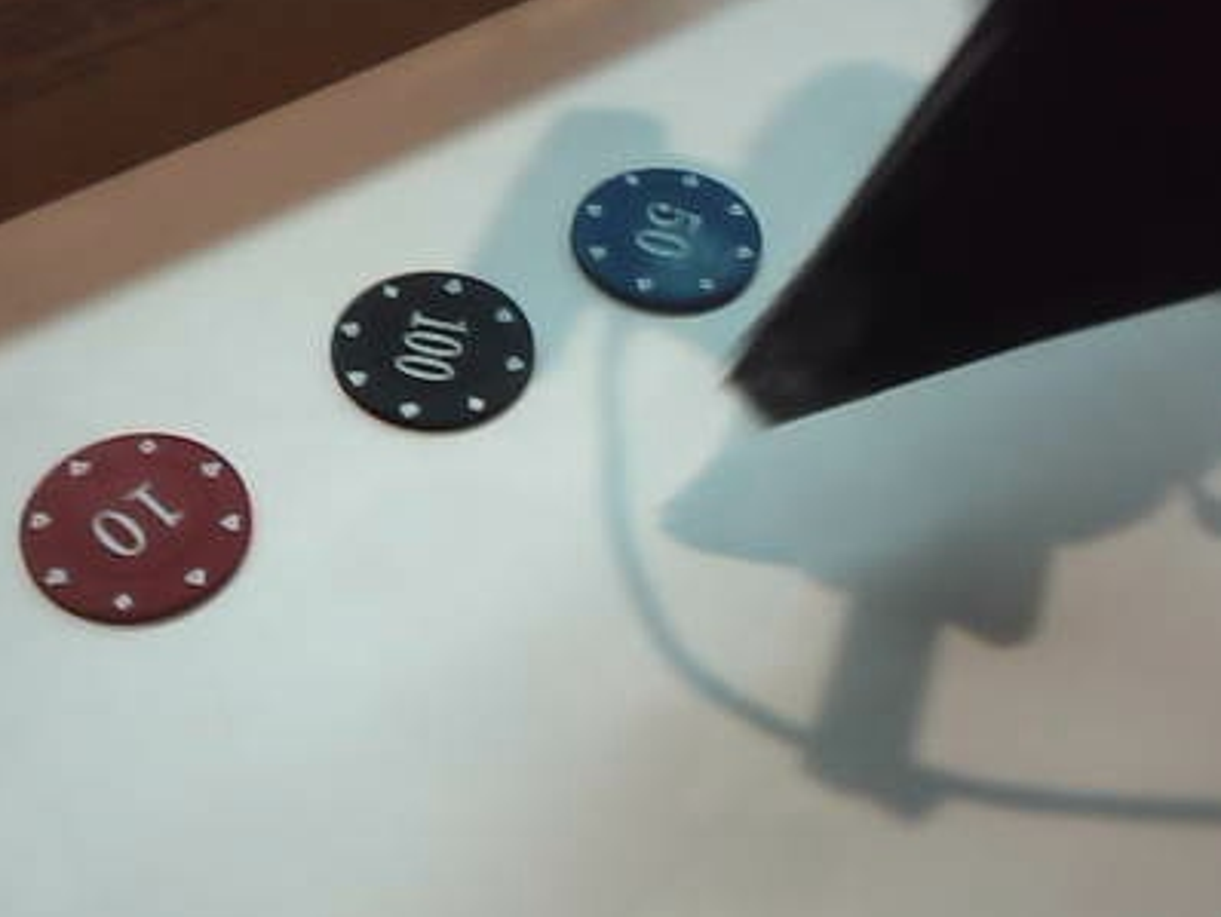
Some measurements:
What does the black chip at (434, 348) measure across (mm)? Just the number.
38
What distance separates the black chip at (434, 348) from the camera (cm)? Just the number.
26.3
